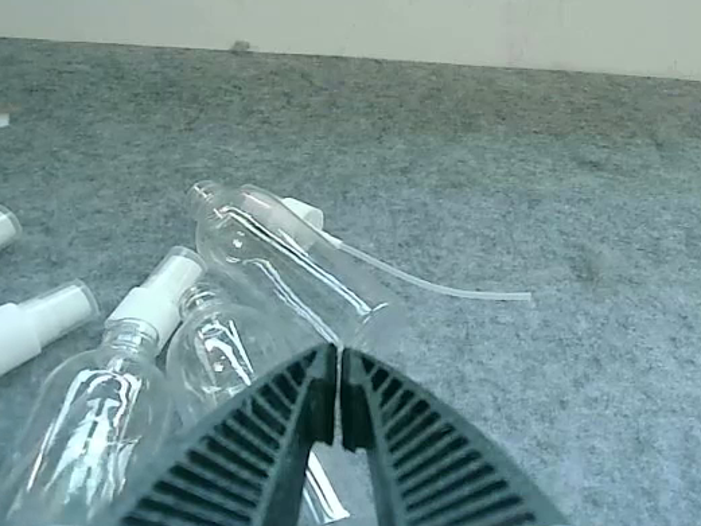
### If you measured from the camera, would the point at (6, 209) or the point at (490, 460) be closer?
point at (490, 460)

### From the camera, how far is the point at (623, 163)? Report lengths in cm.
37.4

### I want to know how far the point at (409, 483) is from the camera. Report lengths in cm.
9.0

